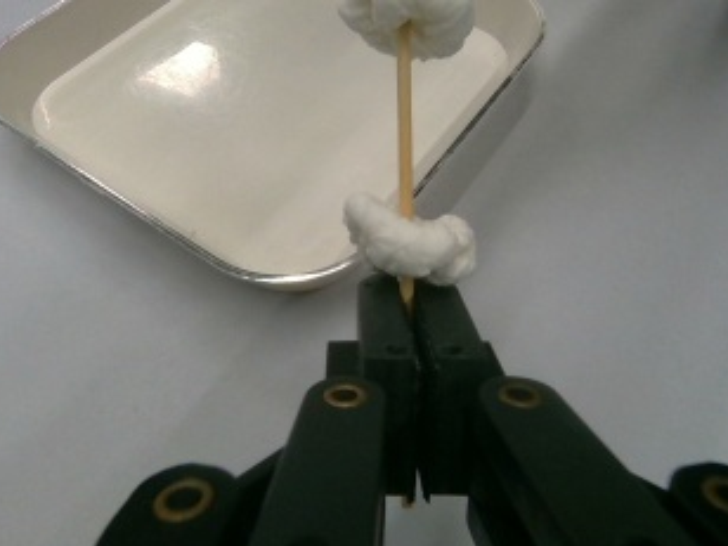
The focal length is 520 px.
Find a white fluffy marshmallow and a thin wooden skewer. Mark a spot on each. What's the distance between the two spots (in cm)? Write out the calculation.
White fluffy marshmallow: at (410, 247), depth: about 7.7 cm
Thin wooden skewer: at (407, 287), depth: about 8.8 cm
Difference in the image plane: about 0.6 cm
Depth difference = 8.8 - 7.7 = 1.1 cm
Total distance = sqrt(difference in the image plane^2 + depth difference^2) = sqrt(0.6^2 + 1.1^2) = 1.3 cm
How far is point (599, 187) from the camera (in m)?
0.16
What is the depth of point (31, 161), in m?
0.17
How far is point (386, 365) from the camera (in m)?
0.07
